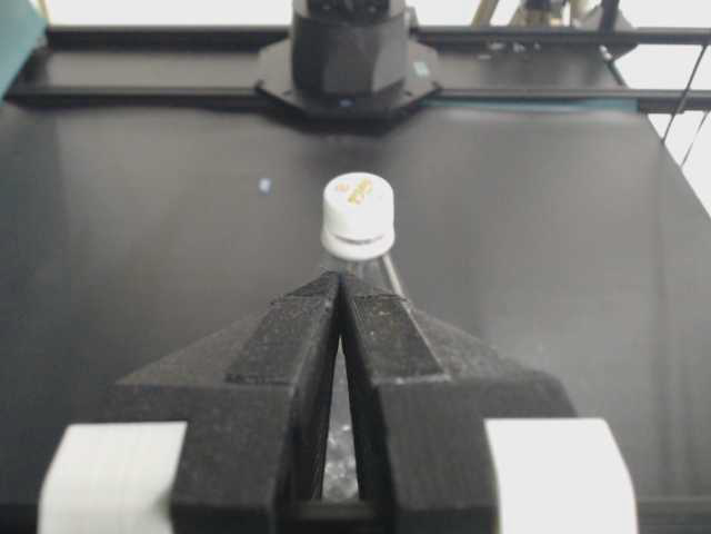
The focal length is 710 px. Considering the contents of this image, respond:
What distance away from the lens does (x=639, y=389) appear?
0.354 m

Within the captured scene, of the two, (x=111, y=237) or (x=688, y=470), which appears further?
(x=111, y=237)

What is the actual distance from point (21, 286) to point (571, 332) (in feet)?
1.053

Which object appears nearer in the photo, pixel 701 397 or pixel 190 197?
pixel 701 397

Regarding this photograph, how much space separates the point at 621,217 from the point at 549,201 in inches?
1.91

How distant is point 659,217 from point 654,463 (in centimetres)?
21.2

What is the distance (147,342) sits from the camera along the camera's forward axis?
0.383m

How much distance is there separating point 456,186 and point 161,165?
0.726ft

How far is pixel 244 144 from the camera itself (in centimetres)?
56.1

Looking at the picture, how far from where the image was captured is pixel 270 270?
16.97 inches

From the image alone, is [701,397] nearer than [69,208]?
Yes

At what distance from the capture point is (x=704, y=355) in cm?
37.3

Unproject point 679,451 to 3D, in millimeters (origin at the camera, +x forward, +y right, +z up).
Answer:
(324, 155, -87)

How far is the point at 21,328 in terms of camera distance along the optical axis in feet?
1.292

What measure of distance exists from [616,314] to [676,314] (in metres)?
0.034

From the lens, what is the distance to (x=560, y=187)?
50.6 centimetres

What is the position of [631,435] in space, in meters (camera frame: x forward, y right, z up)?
(0.331, 0.136, -0.081)

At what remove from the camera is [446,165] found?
53.2 cm

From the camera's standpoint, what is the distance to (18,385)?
14.17 inches

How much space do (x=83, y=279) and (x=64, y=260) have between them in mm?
27

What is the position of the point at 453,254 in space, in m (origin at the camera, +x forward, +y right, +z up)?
(0.444, 0.070, 0.005)
